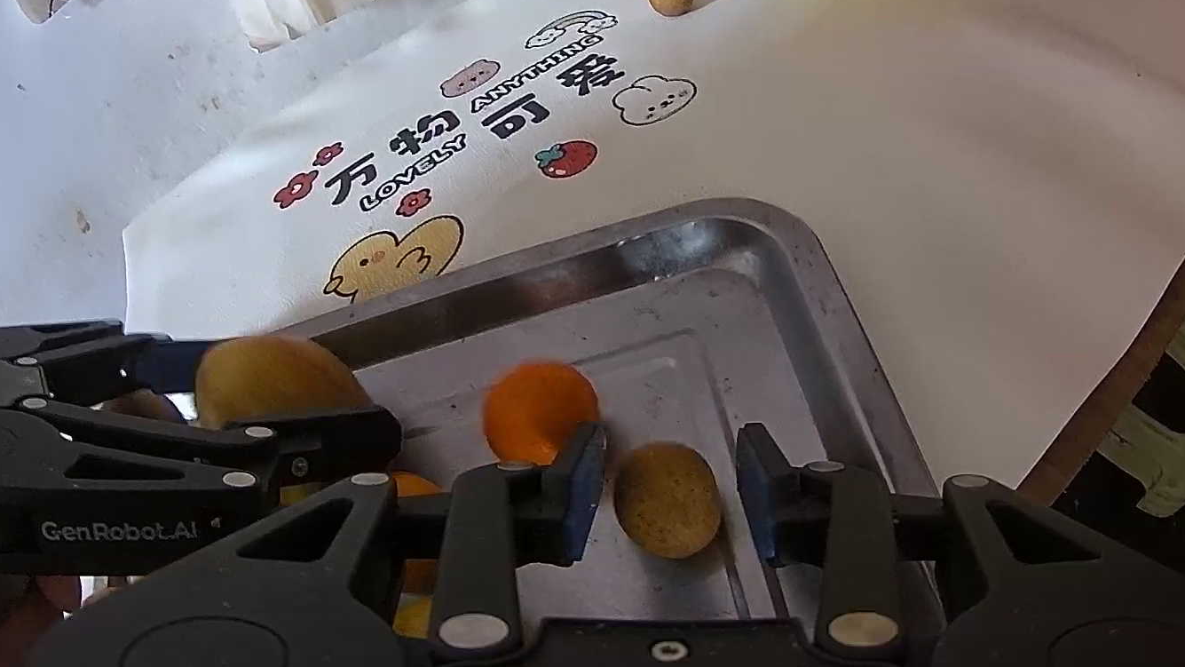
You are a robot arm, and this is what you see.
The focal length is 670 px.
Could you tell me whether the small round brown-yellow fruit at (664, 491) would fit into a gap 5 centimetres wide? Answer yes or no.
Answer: Yes
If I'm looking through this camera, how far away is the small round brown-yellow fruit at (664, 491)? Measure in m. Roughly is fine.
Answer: Around 0.15 metres
